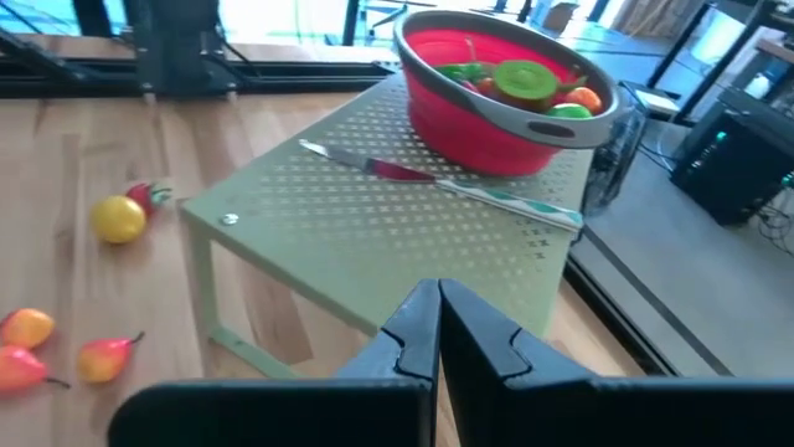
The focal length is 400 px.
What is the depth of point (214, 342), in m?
0.343
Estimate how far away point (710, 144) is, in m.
2.430
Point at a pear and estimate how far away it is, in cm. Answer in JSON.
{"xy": [103, 358], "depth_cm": 29.0}
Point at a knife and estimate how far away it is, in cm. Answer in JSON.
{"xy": [536, 210], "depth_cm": 31.6}
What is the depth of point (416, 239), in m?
0.272
